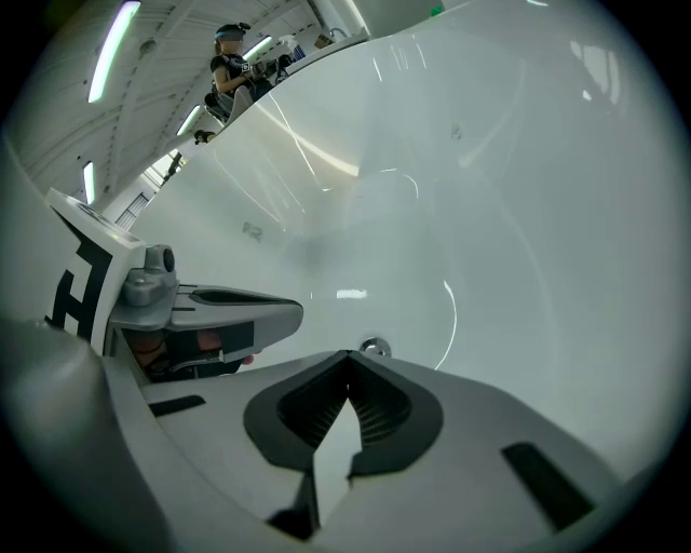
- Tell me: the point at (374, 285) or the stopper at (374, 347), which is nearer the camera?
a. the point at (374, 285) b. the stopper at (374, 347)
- b. the stopper at (374, 347)
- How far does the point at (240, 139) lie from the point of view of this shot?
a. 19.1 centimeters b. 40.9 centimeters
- b. 40.9 centimeters
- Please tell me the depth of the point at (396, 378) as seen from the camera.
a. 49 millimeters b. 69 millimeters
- b. 69 millimeters
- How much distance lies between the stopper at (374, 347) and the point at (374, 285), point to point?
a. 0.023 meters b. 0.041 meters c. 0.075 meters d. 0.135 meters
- d. 0.135 meters
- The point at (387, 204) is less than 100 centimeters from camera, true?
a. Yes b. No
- a. Yes
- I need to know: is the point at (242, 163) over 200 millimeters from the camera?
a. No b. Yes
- b. Yes
